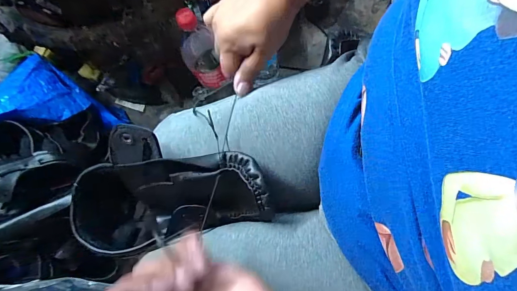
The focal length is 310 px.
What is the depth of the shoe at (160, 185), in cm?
34.0
